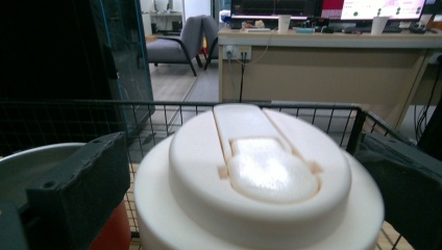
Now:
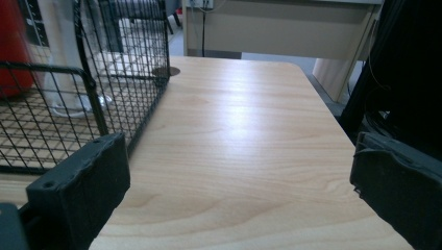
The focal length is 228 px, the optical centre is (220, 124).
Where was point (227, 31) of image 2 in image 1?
[266, 81]
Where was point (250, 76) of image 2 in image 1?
hidden
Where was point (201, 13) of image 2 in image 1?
[239, 64]
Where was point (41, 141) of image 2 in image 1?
out of view
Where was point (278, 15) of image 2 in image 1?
[321, 62]
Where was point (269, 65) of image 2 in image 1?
hidden
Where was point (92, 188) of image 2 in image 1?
on the gripper
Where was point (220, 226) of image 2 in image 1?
out of view
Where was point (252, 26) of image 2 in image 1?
[293, 75]
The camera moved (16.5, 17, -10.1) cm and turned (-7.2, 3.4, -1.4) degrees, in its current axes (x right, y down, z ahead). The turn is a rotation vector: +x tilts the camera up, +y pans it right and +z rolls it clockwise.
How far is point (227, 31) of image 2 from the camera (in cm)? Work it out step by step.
Match in image 1: (266, 81)
Lens distortion: small
Without the rotation = (266, 81) rotated by (7.2, -3.4, 1.4) degrees = (255, 52)
Disparity in x = 255 - 227 = 28 px
Pixels from centre = 255 - 220 = 35 px
Depth = (focal length * move right - pixels from centre * move ahead) / disparity = (228 * 16.5 - 35 * (-10.1)) / 28 = (3762 - (-353.5)) / 28 = 4115.5 / 28 = 147.0 cm
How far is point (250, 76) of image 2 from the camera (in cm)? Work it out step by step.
Match in image 1: hidden, so can't triangulate
Depth by eye: about 40.1 cm
